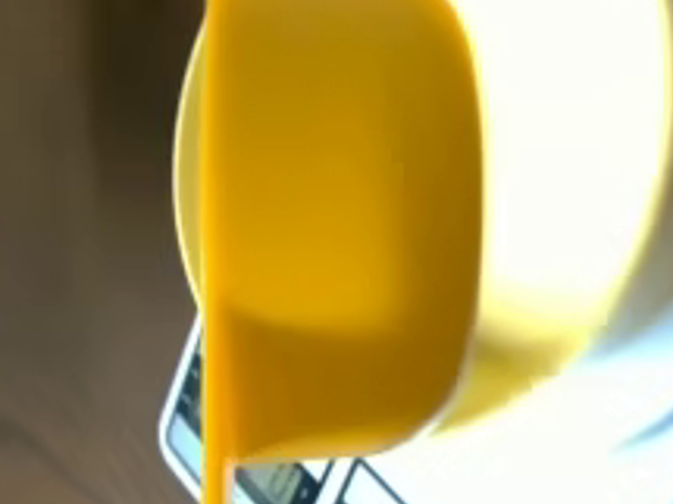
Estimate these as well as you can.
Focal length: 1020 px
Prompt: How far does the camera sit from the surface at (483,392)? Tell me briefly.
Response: 17.8 centimetres.

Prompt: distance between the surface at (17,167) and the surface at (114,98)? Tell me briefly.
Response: approx 7.5 centimetres

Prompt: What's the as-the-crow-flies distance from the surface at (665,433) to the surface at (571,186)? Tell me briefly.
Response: My estimate is 7.5 centimetres.

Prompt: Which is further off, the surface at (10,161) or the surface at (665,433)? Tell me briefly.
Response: The surface at (10,161) is further away.

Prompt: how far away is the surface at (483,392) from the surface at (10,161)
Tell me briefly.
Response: Close to 32.8 centimetres.

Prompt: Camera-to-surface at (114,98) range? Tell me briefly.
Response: Somewhere near 39.9 centimetres.

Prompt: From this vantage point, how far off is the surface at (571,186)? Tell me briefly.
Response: About 17.2 centimetres from the camera.

